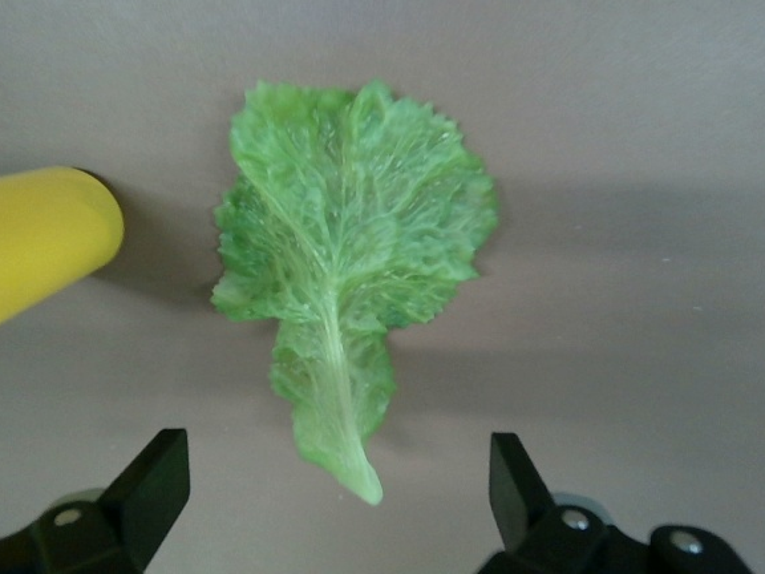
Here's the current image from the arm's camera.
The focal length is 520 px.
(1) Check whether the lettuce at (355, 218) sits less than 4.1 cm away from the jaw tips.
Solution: No.
